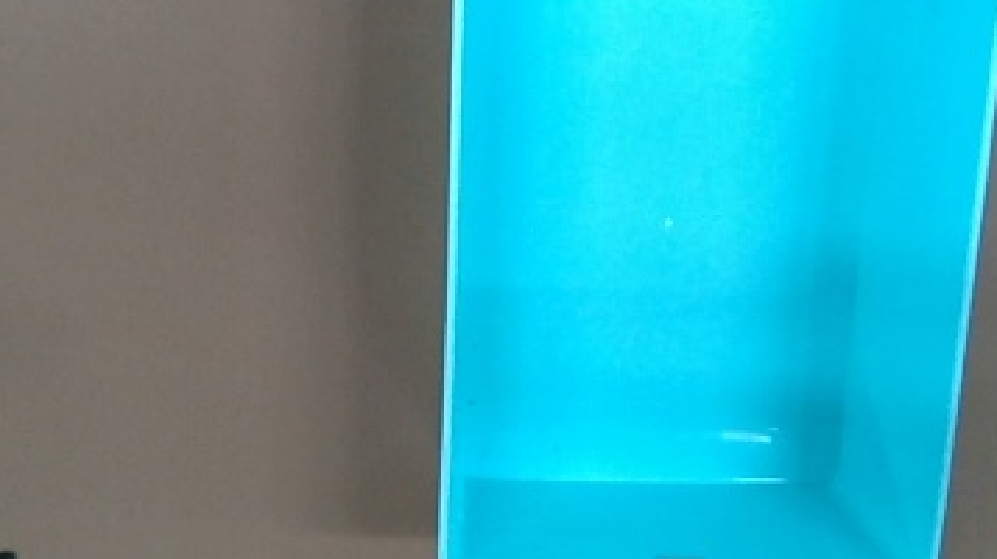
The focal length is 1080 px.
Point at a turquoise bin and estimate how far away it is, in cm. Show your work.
Pixel: (724, 113)
Endpoints: (450, 247), (975, 262)
Size in pixels = √((975 − 450)² + (262 − 247)²) = 525 px
Physical size ≈ 25.3 cm
Depth = focal length × physical size / size in pixels = 1080 × 25.3 / 525 = 52.0 cm
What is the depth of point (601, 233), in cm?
58.3
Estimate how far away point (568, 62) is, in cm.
56.5
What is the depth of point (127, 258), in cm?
58.3
